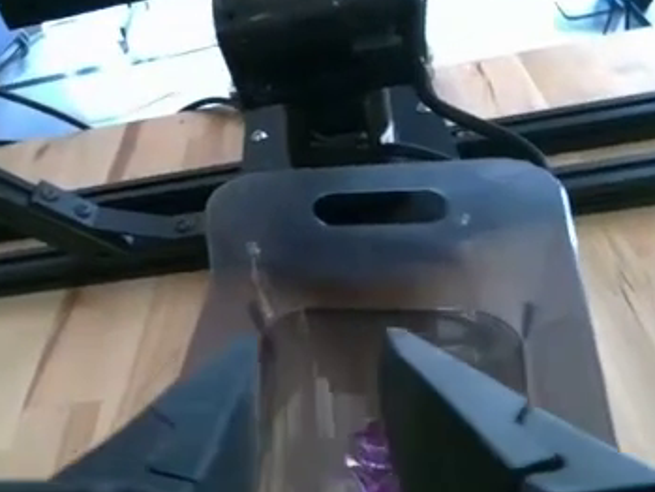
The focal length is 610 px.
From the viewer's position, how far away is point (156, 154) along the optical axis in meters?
0.448

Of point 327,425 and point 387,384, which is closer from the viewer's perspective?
point 387,384

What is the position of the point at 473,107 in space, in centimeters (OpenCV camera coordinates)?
(9.7, -9.2, 42.2)

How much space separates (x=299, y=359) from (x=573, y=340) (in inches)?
5.13

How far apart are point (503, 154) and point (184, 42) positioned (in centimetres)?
240.8

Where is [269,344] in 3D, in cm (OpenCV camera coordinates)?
(-2.9, 4.8, 29.7)

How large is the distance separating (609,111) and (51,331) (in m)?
0.337

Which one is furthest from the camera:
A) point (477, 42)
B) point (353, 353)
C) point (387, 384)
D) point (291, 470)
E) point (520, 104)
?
point (477, 42)

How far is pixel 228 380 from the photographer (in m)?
0.081

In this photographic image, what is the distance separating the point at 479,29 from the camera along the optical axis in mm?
2387

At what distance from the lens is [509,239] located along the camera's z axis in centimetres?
26.3

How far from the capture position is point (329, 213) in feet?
0.915

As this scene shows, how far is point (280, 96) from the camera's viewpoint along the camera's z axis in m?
0.277

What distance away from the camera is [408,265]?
28.7 centimetres

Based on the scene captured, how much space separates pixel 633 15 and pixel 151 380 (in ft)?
7.936

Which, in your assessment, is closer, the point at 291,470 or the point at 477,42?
the point at 291,470

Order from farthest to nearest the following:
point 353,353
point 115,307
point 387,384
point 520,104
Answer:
point 520,104, point 115,307, point 353,353, point 387,384

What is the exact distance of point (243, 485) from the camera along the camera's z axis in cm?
8.5

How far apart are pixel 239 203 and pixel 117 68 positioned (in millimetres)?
2438

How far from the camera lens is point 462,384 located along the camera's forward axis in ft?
0.270

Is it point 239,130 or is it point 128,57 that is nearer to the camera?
point 239,130

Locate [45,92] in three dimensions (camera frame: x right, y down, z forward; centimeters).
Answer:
(-115.5, -62.8, 240.9)
